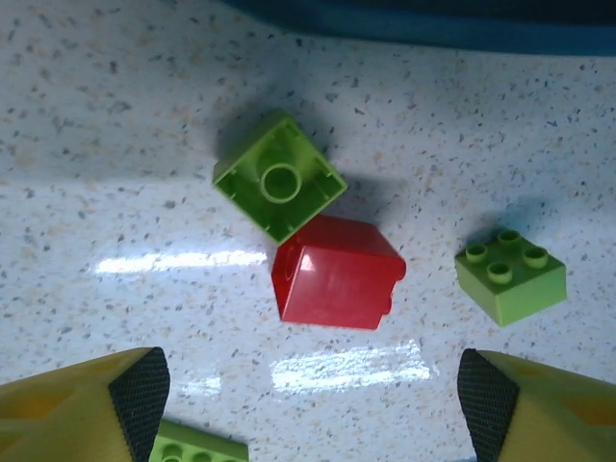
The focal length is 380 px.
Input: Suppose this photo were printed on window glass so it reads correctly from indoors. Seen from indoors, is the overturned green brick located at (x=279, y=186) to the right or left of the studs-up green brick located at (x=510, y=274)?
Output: Left.
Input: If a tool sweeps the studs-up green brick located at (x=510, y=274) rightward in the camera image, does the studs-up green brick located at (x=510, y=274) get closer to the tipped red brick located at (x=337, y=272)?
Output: No.
